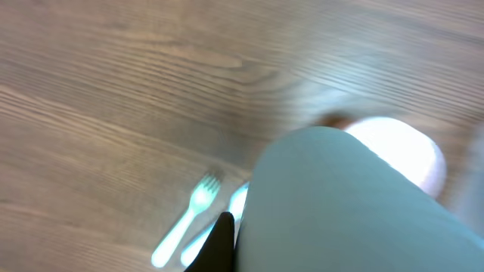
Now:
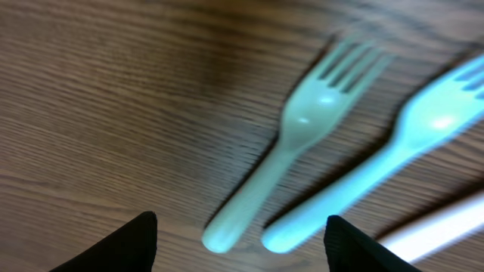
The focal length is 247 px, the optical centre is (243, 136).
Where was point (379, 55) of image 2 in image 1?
[223, 181]
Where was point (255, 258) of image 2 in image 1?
[178, 270]
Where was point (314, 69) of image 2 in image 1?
[202, 183]
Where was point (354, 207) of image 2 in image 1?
hidden
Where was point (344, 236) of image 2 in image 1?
on the gripper
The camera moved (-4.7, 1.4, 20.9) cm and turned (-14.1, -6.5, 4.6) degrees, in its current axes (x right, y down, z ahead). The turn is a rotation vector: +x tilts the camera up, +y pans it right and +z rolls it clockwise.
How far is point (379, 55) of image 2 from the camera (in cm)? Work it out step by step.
In image 1: (223, 181)
Lens distortion: small
With the camera's turn undone = (223, 181) rotated by (14.1, 6.5, -4.6) degrees = (252, 120)
Parallax in x = 252 − 379 = -127 px
Pixels from centre = 252 − 243 = 9 px
Depth = (focal length × move right − pixels from centre × move ahead) / parallax = (247 × (-4.7) − 9 × 20.9) / (-127) = (-1160.9 − 188.1) / (-127) = -1349 / (-127) = 10.6 cm
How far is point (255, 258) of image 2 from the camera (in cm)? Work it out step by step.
In image 1: (178, 270)
Lens distortion: small
With the camera's turn undone = (178, 270) rotated by (14.1, 6.5, -4.6) degrees = (219, 201)
Parallax in y = 201 − 258 = -57 px
Pixels from centre = 201 − 136 = 65 px
Depth = (focal length × move down − pixels from centre × move ahead) / parallax = (247 × 1.4 − 65 × 20.9) / (-57) = (345.8 − 1358.5) / (-57) = -1012.7 / (-57) = 17.8 cm
